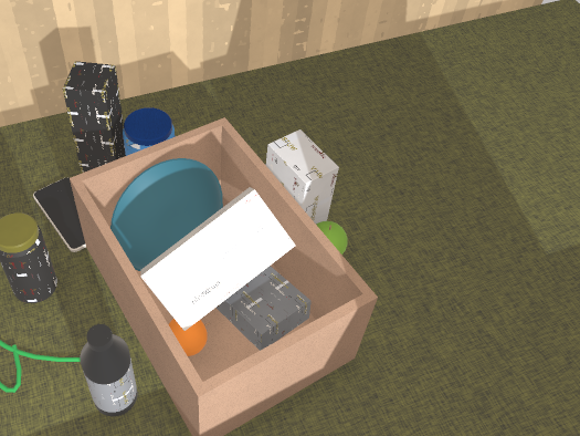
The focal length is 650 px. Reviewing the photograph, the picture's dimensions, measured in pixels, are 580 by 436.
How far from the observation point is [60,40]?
1205 millimetres

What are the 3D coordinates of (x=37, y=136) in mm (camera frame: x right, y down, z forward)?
(-476, -153, 1183)

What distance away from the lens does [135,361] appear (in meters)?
0.928

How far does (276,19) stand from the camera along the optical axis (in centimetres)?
139.7

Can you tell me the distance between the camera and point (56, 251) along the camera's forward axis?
1.030 m

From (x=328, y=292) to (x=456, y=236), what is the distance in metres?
0.319

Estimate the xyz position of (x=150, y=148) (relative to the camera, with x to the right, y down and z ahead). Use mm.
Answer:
(-209, -104, 959)

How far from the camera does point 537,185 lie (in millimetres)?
1225

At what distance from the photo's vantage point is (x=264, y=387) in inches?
32.84

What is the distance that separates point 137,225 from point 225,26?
1.896 feet

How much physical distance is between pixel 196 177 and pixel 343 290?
270 mm

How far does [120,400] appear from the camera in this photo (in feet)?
2.765

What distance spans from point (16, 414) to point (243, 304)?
34.6 cm

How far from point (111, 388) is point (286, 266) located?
33.1cm

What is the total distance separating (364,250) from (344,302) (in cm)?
21.5

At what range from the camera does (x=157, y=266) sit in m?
0.814

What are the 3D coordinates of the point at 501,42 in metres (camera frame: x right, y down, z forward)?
(0.469, -0.392, 1.493)

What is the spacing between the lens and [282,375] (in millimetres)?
840
